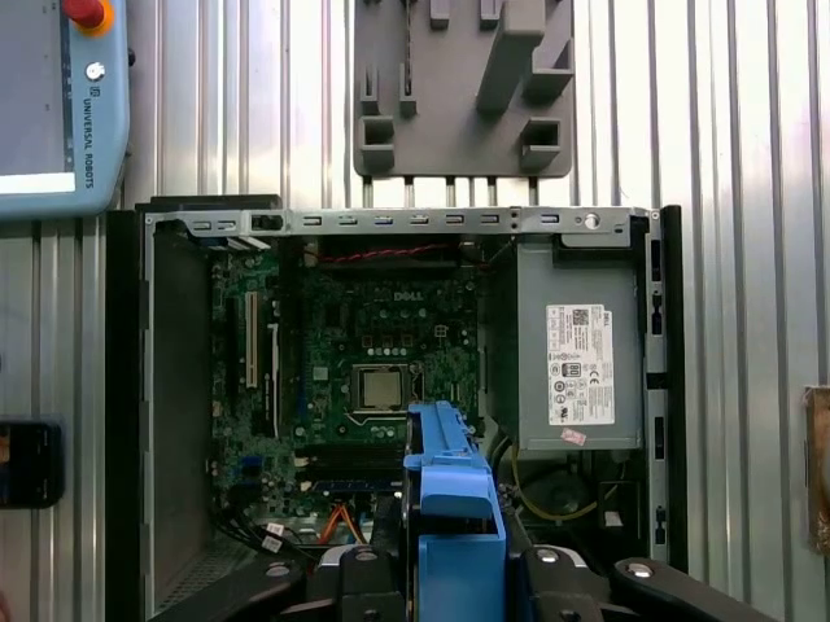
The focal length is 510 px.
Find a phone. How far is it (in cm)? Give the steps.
Pixel: (30, 463)
Endpoints: (33, 419), (33, 508)
Apparent size = 508 - 419 = 89 px
Actual size: about 8.2 cm
Depth = focal length * actual size / apparent size = 510 * 8.2 / 89 = 47.0 cm
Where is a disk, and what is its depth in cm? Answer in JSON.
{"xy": [450, 493], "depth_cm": 12.4}
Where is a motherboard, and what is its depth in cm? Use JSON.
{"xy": [370, 324], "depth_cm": 46.9}
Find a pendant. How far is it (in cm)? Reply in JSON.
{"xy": [59, 104], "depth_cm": 45.6}
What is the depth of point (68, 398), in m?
0.481
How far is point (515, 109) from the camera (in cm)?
48.9
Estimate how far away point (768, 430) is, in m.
0.488
